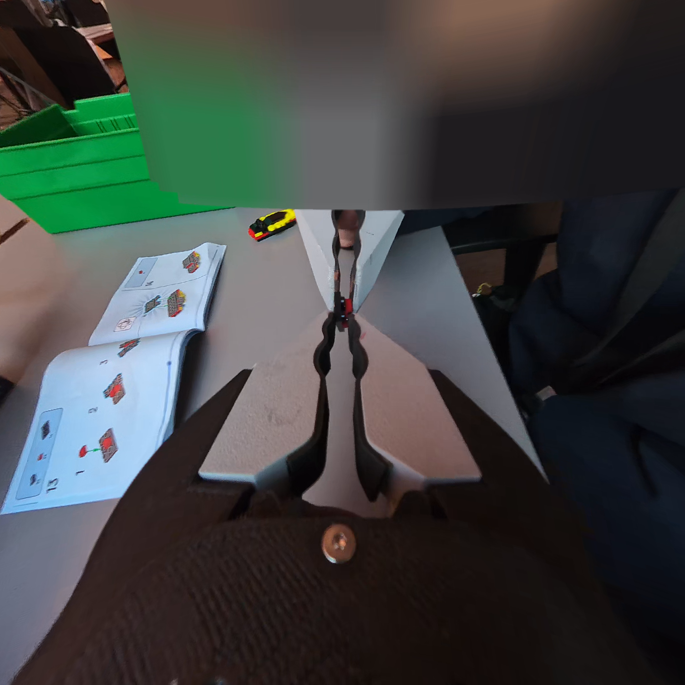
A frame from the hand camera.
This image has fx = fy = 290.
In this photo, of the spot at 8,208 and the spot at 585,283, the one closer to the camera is the spot at 585,283.
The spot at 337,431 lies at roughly 19 cm from the camera.
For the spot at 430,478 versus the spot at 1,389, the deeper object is the spot at 1,389.
